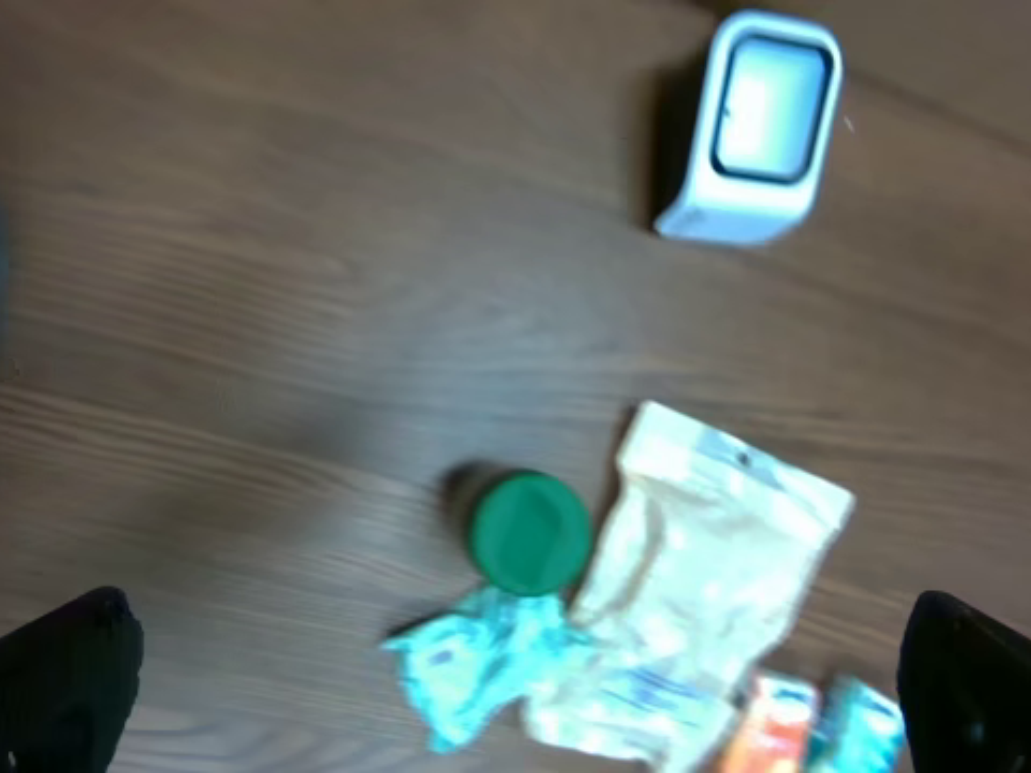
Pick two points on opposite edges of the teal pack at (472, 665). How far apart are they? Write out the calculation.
Physical span: about 10.8 cm
Edges: (409, 701), (564, 616)
Span in the image = sqrt((564 - 409)^2 + (701 - 616)^2) = 177 px
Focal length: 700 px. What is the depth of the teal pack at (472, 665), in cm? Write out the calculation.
Distance = focal length * physical span / span in the image = 700 * 10.8 / 177 = 42.7 cm
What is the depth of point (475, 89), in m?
0.459
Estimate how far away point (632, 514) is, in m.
0.453
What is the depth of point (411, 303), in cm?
44.4
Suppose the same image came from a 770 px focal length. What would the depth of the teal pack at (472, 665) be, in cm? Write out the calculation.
Distance = focal length * physical span / span in the image = 770 * 10.8 / 177 = 47.0 cm
